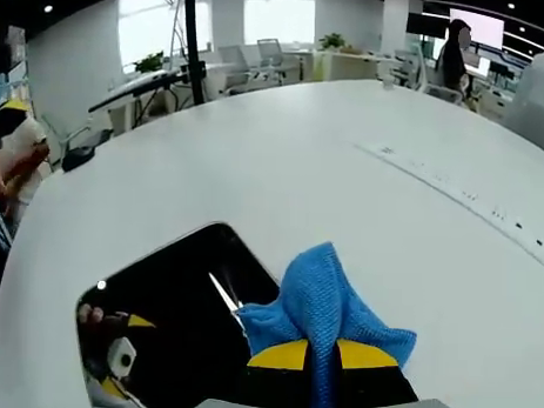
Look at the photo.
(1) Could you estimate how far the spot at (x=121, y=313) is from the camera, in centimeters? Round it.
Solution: The depth is 14 cm.
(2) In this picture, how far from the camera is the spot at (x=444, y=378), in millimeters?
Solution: Roughly 89 mm from the viewpoint.
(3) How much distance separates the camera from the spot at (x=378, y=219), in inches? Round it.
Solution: It's about 8 in away.
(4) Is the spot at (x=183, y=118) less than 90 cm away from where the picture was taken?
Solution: Yes.
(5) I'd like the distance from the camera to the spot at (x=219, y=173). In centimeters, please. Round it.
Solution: 29 cm, roughly.
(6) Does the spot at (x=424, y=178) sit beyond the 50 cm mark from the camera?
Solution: No.
